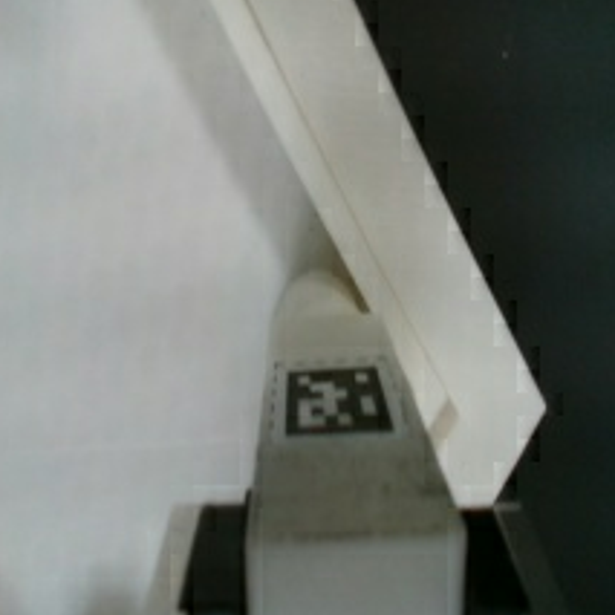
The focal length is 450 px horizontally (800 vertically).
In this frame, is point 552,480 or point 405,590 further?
point 552,480

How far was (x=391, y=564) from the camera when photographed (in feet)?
0.209

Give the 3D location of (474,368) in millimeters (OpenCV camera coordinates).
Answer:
(49, 10, 134)

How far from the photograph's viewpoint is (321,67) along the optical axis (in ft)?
0.390

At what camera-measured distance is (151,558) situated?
16.0cm

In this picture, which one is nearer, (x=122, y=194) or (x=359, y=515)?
(x=359, y=515)

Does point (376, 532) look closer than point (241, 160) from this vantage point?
Yes

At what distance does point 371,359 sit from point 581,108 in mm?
110

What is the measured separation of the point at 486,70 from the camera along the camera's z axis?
151mm

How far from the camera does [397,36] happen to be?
14.6 cm

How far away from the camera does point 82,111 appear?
13.8cm

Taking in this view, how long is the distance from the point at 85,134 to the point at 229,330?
0.055m

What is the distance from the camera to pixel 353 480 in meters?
0.070

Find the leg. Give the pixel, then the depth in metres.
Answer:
[420,220], 0.127 metres

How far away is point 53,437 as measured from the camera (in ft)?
0.497

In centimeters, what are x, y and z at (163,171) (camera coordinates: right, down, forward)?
(-4.5, -2.4, 14.3)

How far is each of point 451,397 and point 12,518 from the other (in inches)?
5.67

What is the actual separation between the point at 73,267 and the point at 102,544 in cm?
5.4
